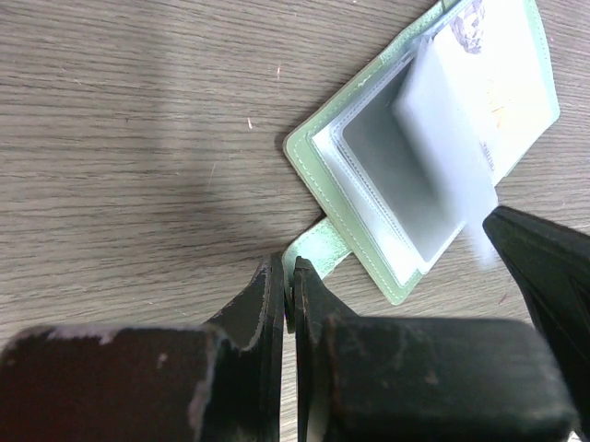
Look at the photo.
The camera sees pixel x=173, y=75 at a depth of 4.8 inches.
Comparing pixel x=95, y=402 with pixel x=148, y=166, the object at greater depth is pixel x=148, y=166.
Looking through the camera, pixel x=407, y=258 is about 7.4 inches away.
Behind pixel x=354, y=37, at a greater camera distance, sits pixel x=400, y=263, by 1.4 inches.
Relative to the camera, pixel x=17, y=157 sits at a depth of 4.2 inches.
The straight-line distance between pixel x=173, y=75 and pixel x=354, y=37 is 3.0 inches.
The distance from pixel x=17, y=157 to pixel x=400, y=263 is 6.4 inches.
